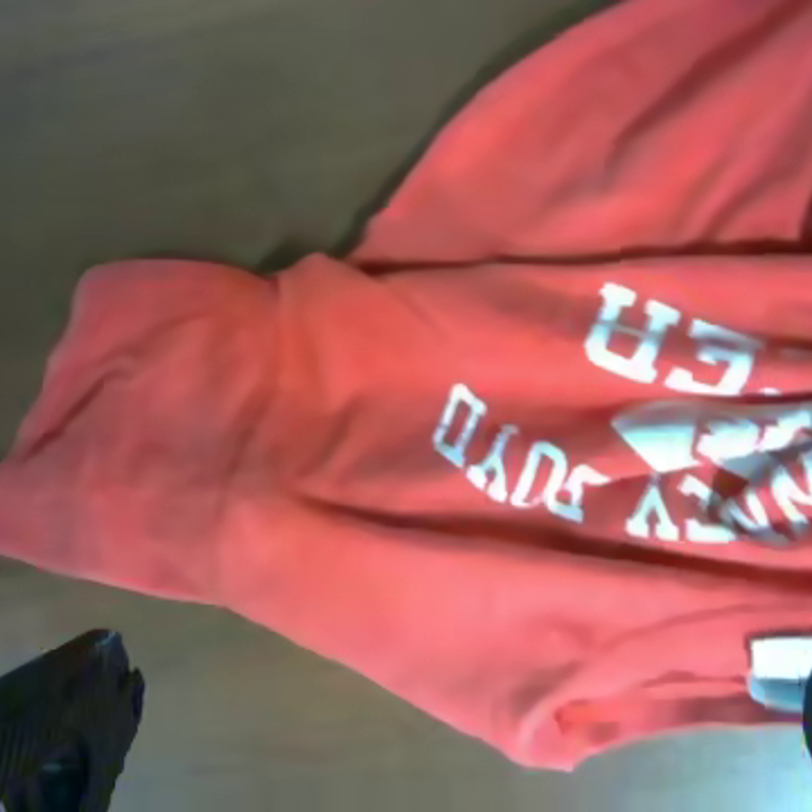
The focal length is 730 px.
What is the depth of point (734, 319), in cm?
33.5
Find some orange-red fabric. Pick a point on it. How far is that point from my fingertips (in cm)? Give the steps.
Where the fingertips would meet: pixel (467, 672), depth ≈ 9.5 cm
Orange-red fabric: pixel (725, 380), depth ≈ 32.8 cm
Forward = object depth - fingertip depth = 32.8 - 9.5 = 23.3 cm
Right of the fingertips ≈ 11.5 cm
Down from the fingertips ≈ -4.5 cm
Total distance = √(forward² + right² + down²) = √(23.3² + 11.5² + (-4.5)²) = 26.4 cm
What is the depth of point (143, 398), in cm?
35.8
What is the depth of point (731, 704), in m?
0.317
